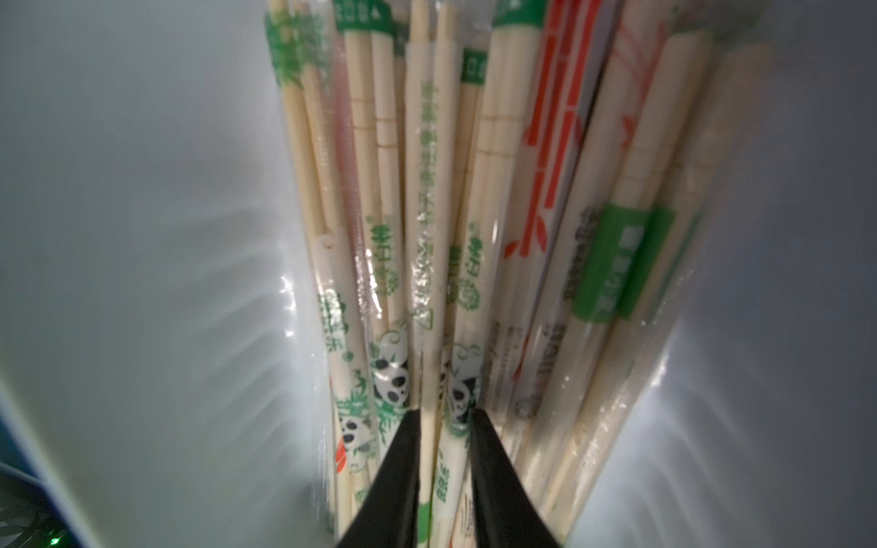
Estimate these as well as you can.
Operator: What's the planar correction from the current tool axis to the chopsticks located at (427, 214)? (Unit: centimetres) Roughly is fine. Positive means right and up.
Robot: [0, 6]
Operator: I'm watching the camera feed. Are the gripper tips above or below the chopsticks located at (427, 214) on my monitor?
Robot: below
